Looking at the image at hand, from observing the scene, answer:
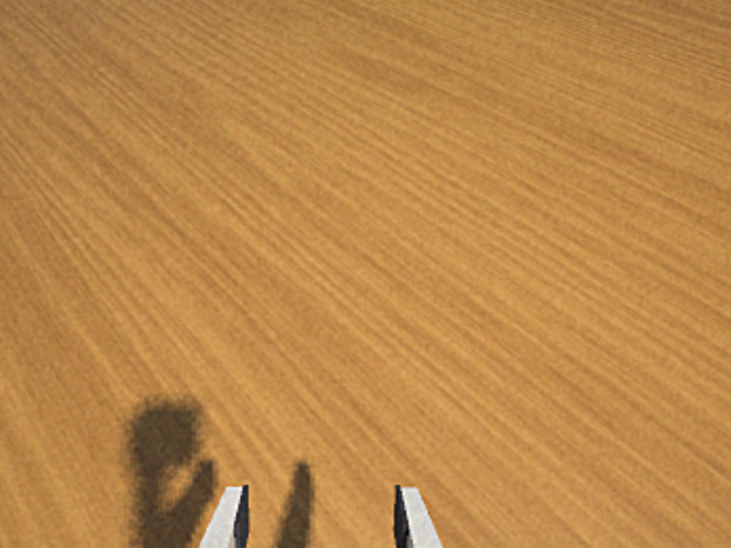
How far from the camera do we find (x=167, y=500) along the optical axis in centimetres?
27.6

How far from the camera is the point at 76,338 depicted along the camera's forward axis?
34.0cm

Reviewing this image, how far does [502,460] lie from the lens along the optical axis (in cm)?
29.2

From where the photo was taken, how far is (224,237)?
15.69 inches

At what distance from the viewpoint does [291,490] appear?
0.280 meters

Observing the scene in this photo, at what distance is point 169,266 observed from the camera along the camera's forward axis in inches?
14.94

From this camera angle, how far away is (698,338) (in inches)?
13.50

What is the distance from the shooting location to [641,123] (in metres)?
0.490

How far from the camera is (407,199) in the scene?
0.426 metres
